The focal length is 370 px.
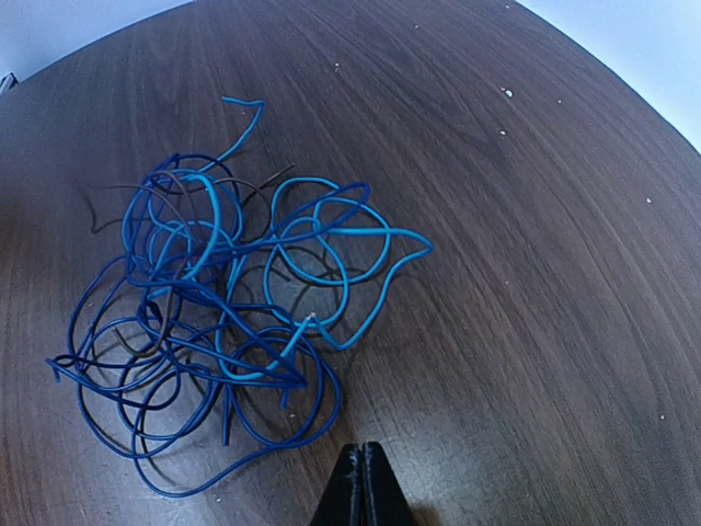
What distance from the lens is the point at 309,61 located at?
0.281 m

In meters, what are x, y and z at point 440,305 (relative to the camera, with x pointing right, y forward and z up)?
(0.041, 0.177, -0.021)

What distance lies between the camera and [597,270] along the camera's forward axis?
7.28 inches

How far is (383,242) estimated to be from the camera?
0.194m

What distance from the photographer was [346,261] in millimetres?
189

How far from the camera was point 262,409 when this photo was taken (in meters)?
0.152

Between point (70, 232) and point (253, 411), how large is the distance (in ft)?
0.583

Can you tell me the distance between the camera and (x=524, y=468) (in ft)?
0.449

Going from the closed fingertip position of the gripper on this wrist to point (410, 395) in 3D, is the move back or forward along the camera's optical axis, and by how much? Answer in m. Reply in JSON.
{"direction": "forward", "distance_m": 0.064}

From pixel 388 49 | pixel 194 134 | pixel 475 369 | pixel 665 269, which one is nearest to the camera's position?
pixel 475 369

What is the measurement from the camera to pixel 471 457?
14.1 cm

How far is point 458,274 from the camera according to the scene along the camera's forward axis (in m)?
0.185

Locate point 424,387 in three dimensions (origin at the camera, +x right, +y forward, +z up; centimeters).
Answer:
(3.0, 15.7, -5.6)

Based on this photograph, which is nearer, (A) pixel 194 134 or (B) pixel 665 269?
(B) pixel 665 269

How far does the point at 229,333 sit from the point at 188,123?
0.559 feet

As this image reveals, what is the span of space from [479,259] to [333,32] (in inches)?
10.37

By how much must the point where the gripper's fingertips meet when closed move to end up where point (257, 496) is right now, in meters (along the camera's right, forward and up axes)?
(-0.044, 0.041, -0.046)

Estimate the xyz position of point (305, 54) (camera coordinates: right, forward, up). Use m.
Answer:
(-0.044, 0.289, 0.180)

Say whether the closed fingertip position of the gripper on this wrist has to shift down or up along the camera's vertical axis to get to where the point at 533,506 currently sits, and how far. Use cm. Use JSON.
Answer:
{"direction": "down", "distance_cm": 5.5}

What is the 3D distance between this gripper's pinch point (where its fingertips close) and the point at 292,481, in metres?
0.066

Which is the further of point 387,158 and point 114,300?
point 387,158

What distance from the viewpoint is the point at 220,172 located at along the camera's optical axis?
0.723 ft

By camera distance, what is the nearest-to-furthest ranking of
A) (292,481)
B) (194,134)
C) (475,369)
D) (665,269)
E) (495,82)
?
(292,481), (475,369), (665,269), (194,134), (495,82)

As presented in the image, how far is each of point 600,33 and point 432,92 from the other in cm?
27.7

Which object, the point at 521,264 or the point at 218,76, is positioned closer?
the point at 521,264

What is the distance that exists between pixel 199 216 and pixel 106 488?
15.8 centimetres

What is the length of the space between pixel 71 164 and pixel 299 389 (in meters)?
0.256
